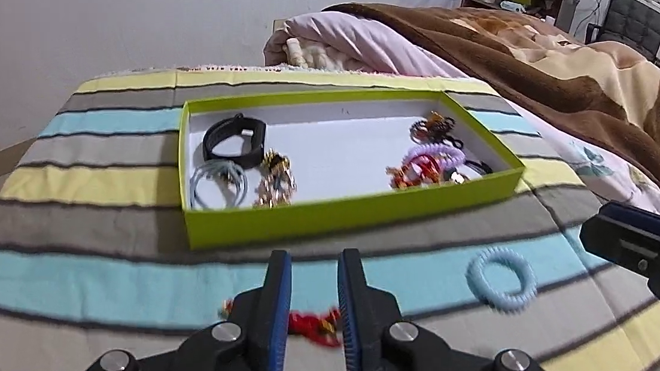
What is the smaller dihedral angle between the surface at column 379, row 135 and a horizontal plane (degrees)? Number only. 2
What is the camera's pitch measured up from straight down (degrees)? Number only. 51
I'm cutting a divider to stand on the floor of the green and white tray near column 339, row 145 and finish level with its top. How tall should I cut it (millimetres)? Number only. 30
